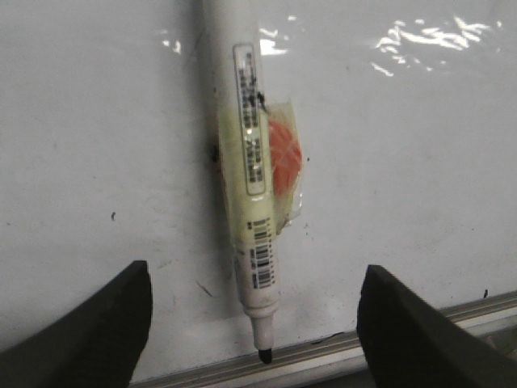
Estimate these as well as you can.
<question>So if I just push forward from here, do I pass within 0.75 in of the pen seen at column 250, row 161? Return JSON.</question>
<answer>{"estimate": false}</answer>
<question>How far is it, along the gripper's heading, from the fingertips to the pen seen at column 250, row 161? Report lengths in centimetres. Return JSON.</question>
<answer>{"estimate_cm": 1.9}</answer>
